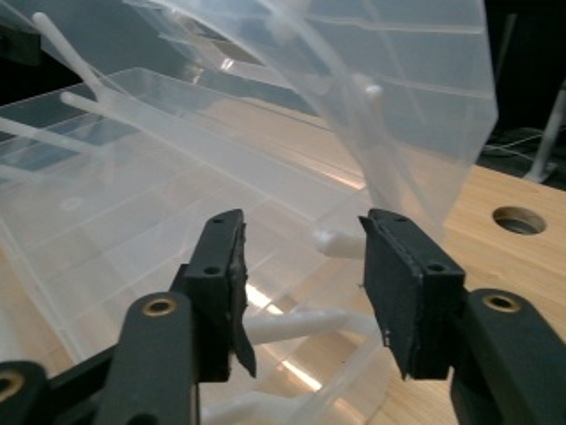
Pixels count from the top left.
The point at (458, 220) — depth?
0.413 meters
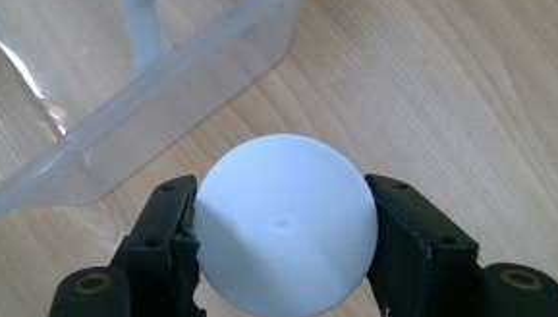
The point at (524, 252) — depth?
0.238 meters
